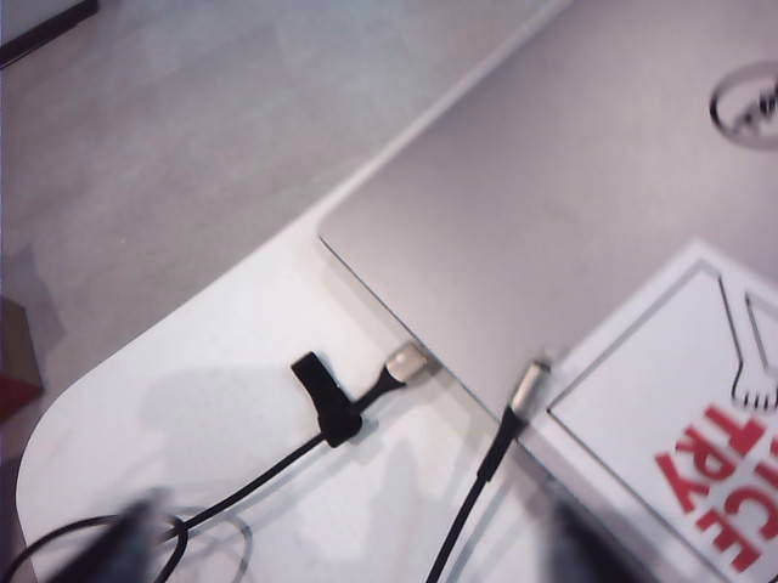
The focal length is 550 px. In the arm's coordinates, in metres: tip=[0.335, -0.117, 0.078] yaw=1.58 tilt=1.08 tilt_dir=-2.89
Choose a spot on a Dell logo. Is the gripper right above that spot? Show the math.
Dell logo: pixel (744, 102)
Where the gripper would land: (508, 565)
Offset right in the image ≈ 0.111 m
Offset up in the image ≈ 0.163 m
Image right, in the arm's axes = (cos(yaw), sin(yaw)) = (cos(1.58), sin(1.58)) = (-0.009, 1.000)
Image up, in the arm's axes = (-sin(yaw), cos(yaw)) = (-1.000, -0.009)
Move = offset right · image right + offset up · image up = 0.111 · (-0.009, 1.000) + 0.163 · (-1.000, -0.009) = (-0.164, 0.110) m
Target = tip + move = (0.335, -0.117) + (-0.164, 0.110) = (0.171, -0.007) m
Length of the move = √((-0.164)² + 0.110²) = 0.197 m
Lined up (within 0.02 m)? 0.197 ≥ 0.02, so no
